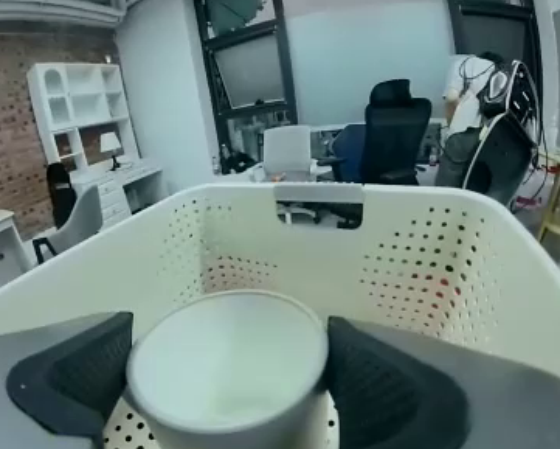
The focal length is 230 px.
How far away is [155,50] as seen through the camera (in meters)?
1.982

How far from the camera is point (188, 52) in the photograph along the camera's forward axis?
1.953m

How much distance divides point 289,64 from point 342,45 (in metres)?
0.549

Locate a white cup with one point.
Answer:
(227, 409)

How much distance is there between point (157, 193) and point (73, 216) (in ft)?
5.799

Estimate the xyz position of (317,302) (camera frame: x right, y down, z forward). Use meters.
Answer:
(0.037, 0.074, 0.224)

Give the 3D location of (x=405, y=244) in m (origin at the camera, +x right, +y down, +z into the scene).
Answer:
(0.095, 0.016, 0.175)

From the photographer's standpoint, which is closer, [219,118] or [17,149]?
[17,149]

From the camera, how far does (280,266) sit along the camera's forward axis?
8.93 inches

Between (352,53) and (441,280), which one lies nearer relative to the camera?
(441,280)

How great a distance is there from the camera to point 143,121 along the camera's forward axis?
2.396 meters

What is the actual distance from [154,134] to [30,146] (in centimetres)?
140.9

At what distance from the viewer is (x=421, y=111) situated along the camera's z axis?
4.021 ft

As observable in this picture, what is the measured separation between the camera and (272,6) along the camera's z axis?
1860 mm

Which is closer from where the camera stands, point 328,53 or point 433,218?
point 433,218

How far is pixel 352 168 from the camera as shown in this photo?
72.74 inches

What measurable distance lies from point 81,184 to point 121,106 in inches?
46.85

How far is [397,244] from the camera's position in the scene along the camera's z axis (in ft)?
0.582
